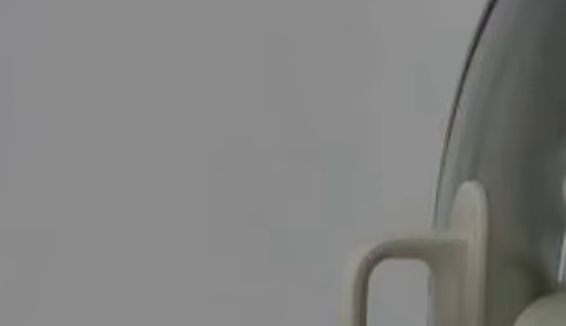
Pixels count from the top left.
From the camera, how far is the surface at <262, 155> (m)? Answer in a sentence.
The estimated depth of the surface at <262, 155> from the camera is 0.48 m.

Estimate how far the surface at <162, 116> lies from the surface at <251, 20> in the physical scene. (in m) Answer in a sentence.
The direct distance between the surface at <251, 20> and the surface at <162, 116> works out to 0.11 m.

What distance separates the surface at <445, 132> from the camera (m)? Answer in a sentence.
Seen from the camera, the surface at <445, 132> lies at a depth of 0.47 m.

What distance is the surface at <251, 20> from the camera at (m)? Answer in a sentence.
Relative to the camera, the surface at <251, 20> sits at a depth of 0.49 m.

depth of the surface at <301, 114>
(in m) Answer in a sentence.
The camera is separated from the surface at <301, 114> by 0.48 m.

camera to the surface at <93, 159> distance pls
(in m) Answer in a sentence.
The picture puts the surface at <93, 159> at a depth of 0.49 m.

